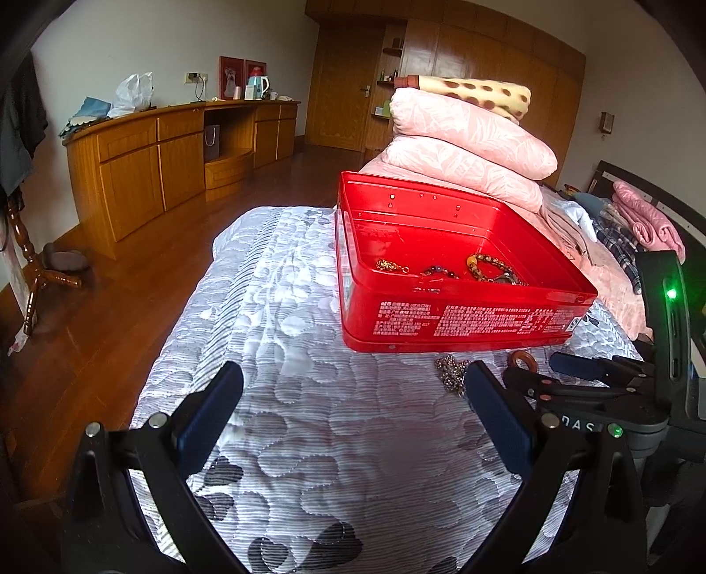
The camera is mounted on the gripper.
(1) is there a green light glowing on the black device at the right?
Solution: yes, there is
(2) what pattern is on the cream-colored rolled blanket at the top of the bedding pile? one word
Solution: spots
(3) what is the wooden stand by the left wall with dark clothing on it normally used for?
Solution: it's used for hanging up coats and other clothes.
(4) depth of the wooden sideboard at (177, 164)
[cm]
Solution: About 118.9 centimetres
